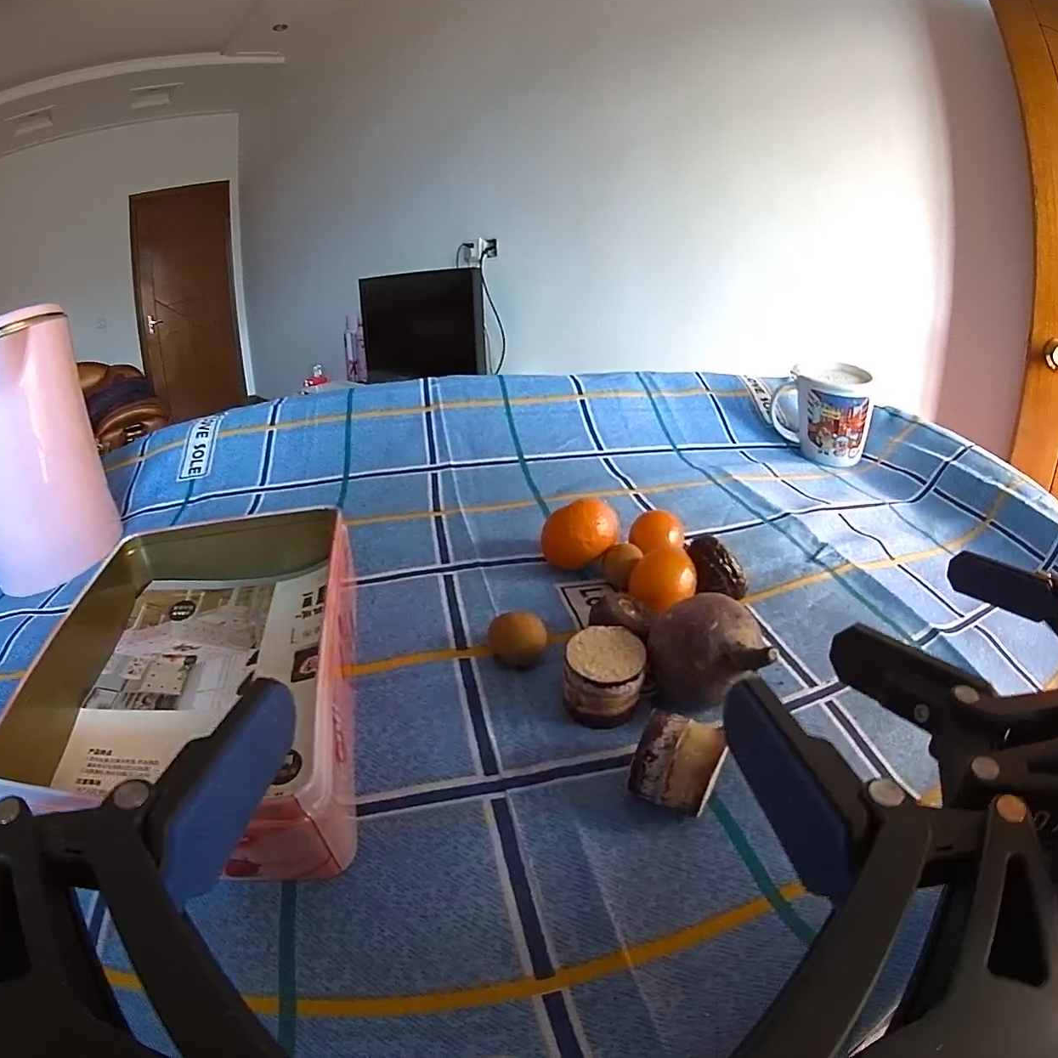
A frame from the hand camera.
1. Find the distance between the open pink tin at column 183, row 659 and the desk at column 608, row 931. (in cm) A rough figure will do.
roughly 24 centimeters
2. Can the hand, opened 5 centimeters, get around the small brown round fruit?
Yes.
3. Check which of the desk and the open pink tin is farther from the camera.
The open pink tin is more distant.
